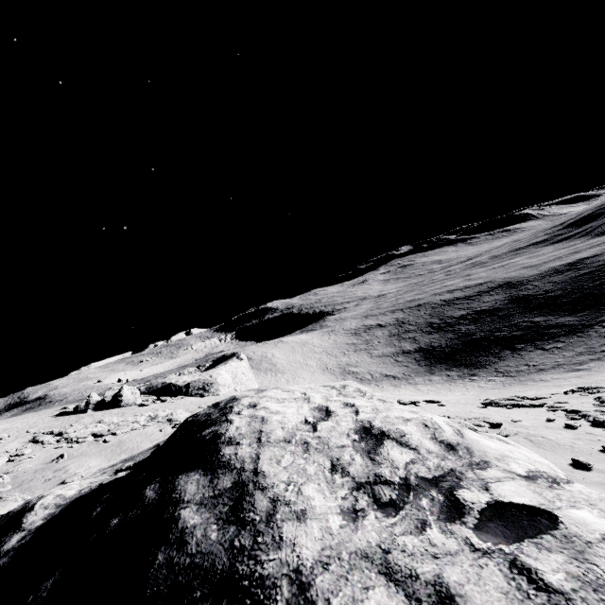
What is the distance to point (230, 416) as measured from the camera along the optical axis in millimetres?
6555

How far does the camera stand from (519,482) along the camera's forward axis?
4.81m

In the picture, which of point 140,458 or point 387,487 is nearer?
point 387,487

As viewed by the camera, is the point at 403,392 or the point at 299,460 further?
the point at 403,392

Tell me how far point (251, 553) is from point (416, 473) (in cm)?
284

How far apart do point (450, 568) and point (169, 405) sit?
36758 millimetres

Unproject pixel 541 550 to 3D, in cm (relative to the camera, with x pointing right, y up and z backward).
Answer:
(275, -286, -348)

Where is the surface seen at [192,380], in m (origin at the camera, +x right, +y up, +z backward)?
(-16.20, -11.47, -44.50)

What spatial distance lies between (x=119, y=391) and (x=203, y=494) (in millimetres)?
36649

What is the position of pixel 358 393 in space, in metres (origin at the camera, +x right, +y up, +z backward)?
(2.33, -3.77, -12.51)

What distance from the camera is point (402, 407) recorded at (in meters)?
7.27

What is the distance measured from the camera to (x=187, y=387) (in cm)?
4353

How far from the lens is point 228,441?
223 inches

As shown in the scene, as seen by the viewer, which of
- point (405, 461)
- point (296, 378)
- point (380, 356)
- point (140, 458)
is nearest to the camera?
point (405, 461)

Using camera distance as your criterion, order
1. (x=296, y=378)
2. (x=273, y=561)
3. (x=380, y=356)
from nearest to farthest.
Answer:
(x=273, y=561), (x=296, y=378), (x=380, y=356)

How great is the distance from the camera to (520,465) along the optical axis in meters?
5.51

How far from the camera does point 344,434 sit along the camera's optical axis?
6066 millimetres

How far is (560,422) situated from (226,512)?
19071 millimetres

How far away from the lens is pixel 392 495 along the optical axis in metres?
4.62

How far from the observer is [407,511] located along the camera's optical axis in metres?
4.37

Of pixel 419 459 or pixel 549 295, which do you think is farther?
pixel 549 295

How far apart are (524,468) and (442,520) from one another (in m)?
2.37

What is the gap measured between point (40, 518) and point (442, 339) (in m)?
83.1
